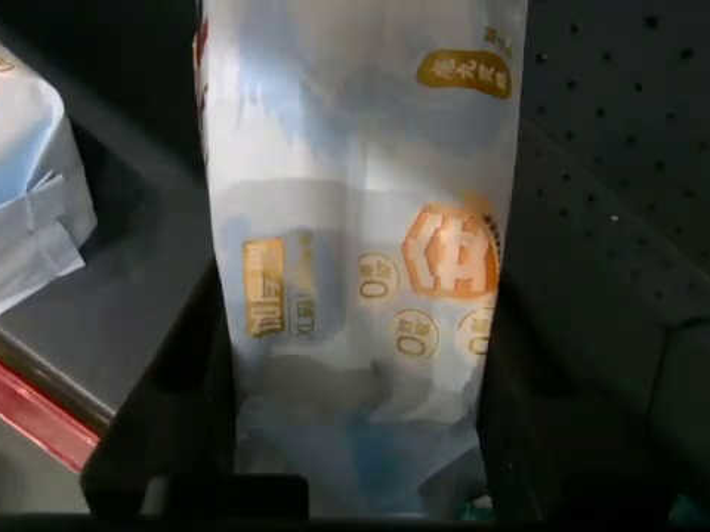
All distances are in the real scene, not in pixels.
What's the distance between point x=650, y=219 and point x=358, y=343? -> 316mm.
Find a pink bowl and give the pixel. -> Not visible.
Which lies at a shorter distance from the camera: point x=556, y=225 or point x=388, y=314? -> Point x=388, y=314.
